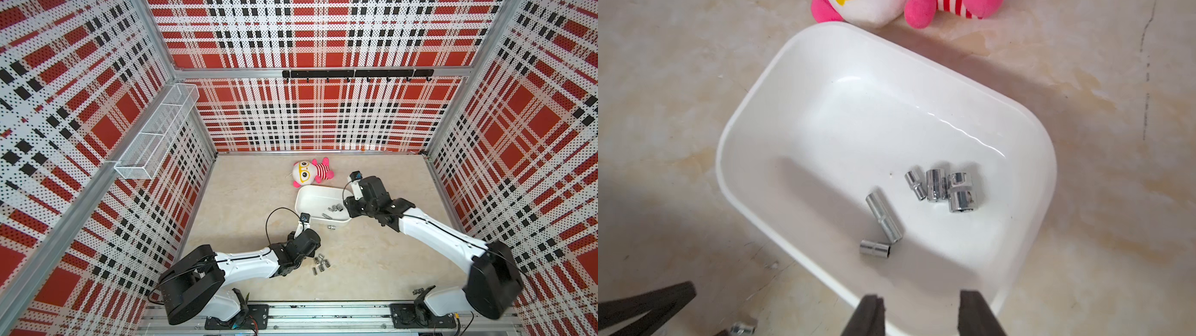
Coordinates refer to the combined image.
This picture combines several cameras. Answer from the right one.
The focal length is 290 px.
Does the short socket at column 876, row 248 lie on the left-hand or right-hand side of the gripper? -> From what I can see, left.
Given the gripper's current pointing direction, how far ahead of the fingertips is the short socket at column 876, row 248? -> Still 12.7 cm.
